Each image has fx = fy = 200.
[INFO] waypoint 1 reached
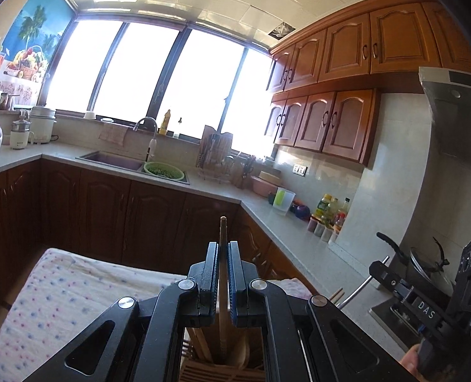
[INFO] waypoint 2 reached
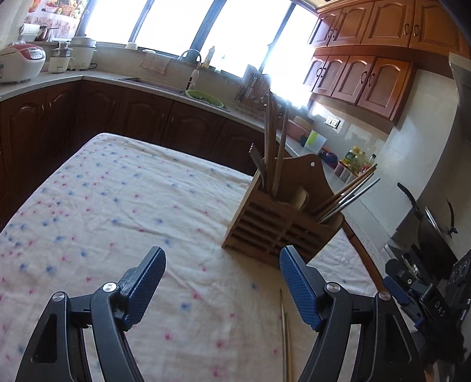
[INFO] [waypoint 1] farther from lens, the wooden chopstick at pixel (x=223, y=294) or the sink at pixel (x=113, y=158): The sink.
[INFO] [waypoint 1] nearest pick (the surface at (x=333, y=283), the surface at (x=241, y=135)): The surface at (x=333, y=283).
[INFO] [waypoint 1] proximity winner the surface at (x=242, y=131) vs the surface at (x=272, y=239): The surface at (x=272, y=239).
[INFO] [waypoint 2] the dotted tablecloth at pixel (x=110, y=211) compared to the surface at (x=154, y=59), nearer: The dotted tablecloth at pixel (x=110, y=211).
